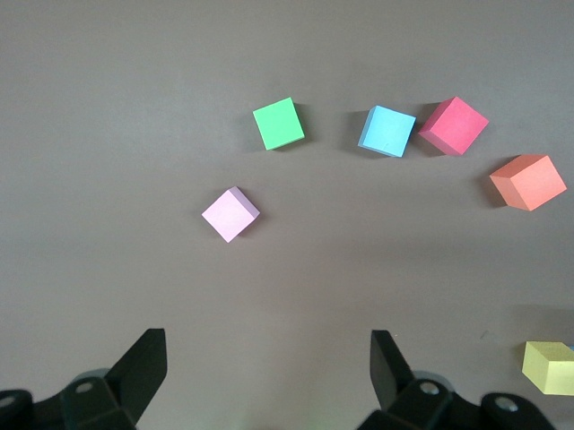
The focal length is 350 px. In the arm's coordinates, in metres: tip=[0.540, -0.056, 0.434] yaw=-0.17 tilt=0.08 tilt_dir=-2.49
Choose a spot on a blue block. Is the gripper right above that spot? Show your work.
Blue block: pixel (387, 129)
Going straight down, the gripper lands at: (298, 217)
Offset right in the picture: about 0.136 m
Offset up in the picture: about 0.138 m
Picture right, in the arm's axes = (cos(yaw), sin(yaw)) = (cos(-0.17), sin(-0.17)) = (0.986, -0.169)
Picture up, in the arm's axes = (-sin(yaw), cos(yaw)) = (0.169, 0.986)
Move = offset right * picture right + offset up * picture up = 0.136 * (0.986, -0.169) + 0.138 * (0.169, 0.986) = (0.157, 0.113) m
Target = tip + move = (0.540, -0.056) + (0.157, 0.113) = (0.697, 0.057) m
Length of the move = sqrt(0.157^2 + 0.113^2) = 0.193 m
Lined up (within 0.02 m)? 0.193 >= 0.02, so no
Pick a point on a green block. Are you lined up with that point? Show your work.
Green block: pixel (278, 120)
Going straight down, the gripper lands at: (298, 217)
Offset right in the picture: about -0.024 m
Offset up in the picture: about 0.154 m
Picture right, in the arm's axes = (cos(yaw), sin(yaw)) = (cos(-0.17), sin(-0.17)) = (0.986, -0.169)
Picture up, in the arm's axes = (-sin(yaw), cos(yaw)) = (0.169, 0.986)
Move = offset right * picture right + offset up * picture up = -0.024 * (0.986, -0.169) + 0.154 * (0.169, 0.986) = (0.002, 0.156) m
Target = tip + move = (0.540, -0.056) + (0.002, 0.156) = (0.542, 0.100) m
Length of the move = sqrt(0.002^2 + 0.156^2) = 0.156 m
Lined up (within 0.02 m)? 0.156 >= 0.02, so no
